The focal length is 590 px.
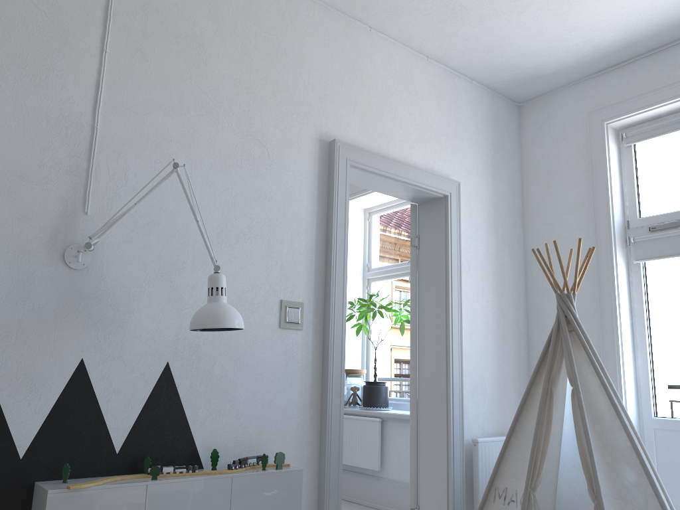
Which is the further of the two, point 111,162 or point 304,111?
point 304,111

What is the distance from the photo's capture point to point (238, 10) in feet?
9.01

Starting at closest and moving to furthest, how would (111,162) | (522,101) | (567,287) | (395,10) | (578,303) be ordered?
(111,162) → (567,287) → (395,10) → (578,303) → (522,101)

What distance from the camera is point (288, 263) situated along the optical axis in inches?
107

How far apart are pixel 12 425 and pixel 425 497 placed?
2.16m

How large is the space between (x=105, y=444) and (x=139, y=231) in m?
0.80

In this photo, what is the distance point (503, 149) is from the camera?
156 inches

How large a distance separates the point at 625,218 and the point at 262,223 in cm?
226

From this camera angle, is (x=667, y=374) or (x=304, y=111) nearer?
(x=304, y=111)

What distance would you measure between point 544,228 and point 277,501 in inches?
97.8

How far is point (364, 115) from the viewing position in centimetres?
317

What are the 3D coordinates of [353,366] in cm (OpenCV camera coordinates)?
(13, 99, 545)

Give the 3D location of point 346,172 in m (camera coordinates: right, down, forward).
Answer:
(0.04, -0.44, 2.97)

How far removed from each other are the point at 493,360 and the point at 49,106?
2.71 meters

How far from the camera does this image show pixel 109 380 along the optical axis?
84.9 inches

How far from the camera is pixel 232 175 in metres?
2.61

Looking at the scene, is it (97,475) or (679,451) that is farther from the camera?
(679,451)

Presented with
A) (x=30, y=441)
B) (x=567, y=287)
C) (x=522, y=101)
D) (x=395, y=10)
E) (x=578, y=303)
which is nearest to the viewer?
(x=30, y=441)

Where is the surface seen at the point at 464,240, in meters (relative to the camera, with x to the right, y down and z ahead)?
(0.75, -0.12, 3.56)

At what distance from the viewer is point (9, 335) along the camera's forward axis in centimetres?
198

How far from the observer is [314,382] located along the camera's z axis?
2724 mm

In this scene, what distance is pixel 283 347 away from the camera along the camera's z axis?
8.68 ft

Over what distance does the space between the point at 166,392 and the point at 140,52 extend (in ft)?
4.51
